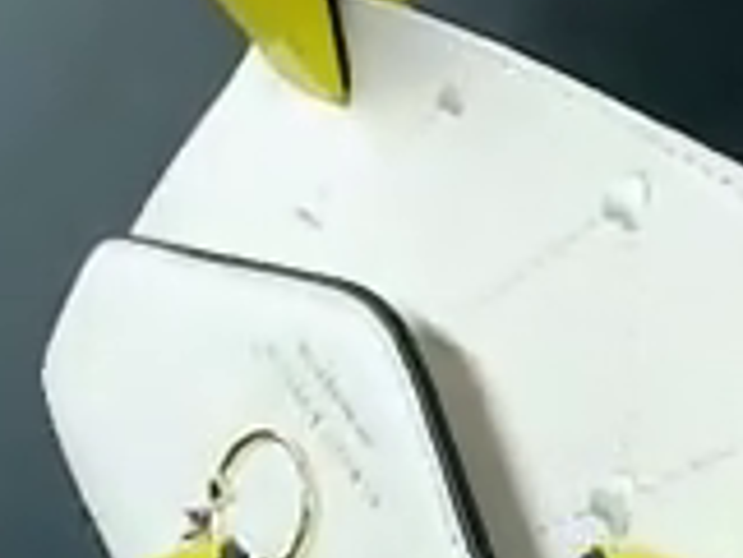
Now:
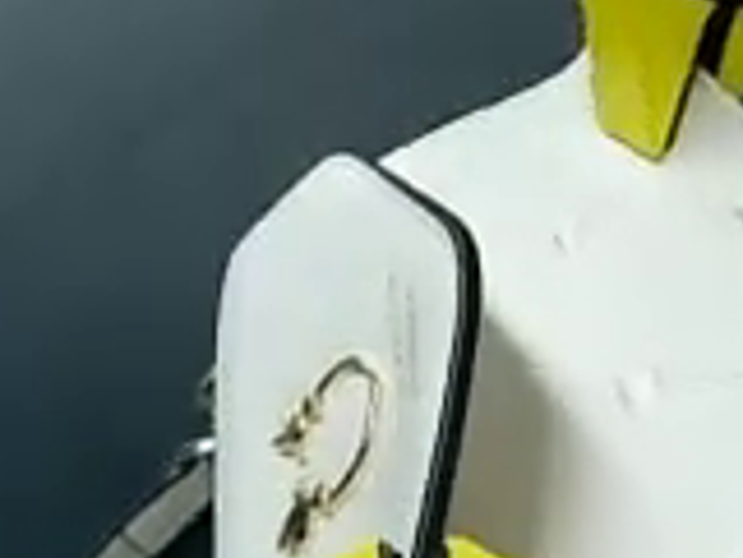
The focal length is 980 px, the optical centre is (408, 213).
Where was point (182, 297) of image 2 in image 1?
hidden
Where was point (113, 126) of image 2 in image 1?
out of view
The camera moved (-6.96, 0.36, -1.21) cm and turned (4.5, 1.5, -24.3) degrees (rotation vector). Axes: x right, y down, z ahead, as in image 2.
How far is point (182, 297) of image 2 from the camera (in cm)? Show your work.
Match in image 1: hidden, so can't triangulate
Depth by eye: about 33.4 cm
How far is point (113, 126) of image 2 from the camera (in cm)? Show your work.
Match in image 1: out of view, so can't triangulate
Depth by eye: about 44.8 cm
